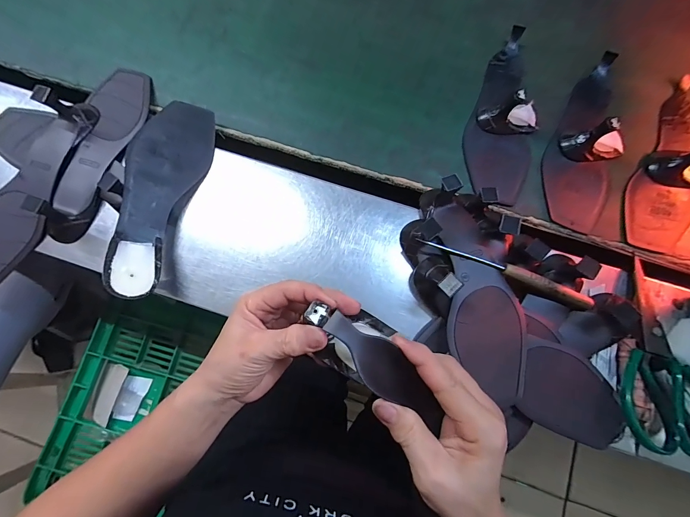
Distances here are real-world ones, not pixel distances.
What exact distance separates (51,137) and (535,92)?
0.652 meters

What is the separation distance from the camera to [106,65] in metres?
0.480

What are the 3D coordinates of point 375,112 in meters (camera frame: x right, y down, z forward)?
(0.042, -0.204, 0.465)

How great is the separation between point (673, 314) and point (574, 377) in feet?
0.516

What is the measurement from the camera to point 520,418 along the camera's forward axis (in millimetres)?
352

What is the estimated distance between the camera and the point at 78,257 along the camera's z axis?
424mm

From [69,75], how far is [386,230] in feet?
1.664

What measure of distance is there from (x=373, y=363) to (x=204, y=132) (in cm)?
36.9

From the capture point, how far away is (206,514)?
215mm

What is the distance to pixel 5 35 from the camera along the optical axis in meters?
0.499

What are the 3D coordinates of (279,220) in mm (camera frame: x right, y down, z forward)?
(-82, -48, 418)

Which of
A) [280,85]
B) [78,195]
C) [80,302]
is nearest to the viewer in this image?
[78,195]

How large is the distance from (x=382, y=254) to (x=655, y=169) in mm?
385

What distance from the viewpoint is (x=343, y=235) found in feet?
1.356

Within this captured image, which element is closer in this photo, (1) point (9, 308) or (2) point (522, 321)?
(2) point (522, 321)

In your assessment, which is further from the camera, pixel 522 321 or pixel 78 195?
pixel 78 195

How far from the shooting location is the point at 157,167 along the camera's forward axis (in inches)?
15.88

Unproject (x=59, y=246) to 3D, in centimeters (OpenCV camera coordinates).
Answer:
(-35.5, -1.4, 41.6)

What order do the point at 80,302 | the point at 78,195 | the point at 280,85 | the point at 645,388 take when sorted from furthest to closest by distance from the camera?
1. the point at 80,302
2. the point at 280,85
3. the point at 78,195
4. the point at 645,388

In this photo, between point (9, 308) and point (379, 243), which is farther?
point (9, 308)

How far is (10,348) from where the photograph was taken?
1.787 feet

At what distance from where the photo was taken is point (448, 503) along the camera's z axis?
8.65 inches

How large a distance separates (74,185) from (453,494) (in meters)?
0.512
